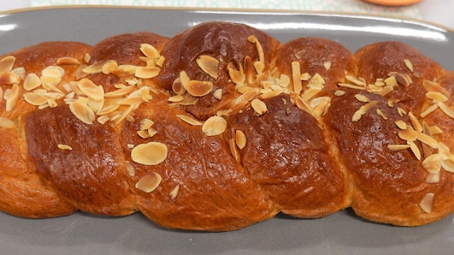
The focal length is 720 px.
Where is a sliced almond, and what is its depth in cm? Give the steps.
Location: (150, 153)
Edge pixels: (132, 155), (167, 151)
Size in the image = √((167 - 132)² + (155 - 151)²) = 35 px
Actual size ≈ 2.3 cm
Depth = focal length · actual size / size in the image = 720 · 2.3 / 35 = 47.3 cm
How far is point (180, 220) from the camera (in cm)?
48.6
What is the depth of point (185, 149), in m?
0.48
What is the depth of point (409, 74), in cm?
51.3
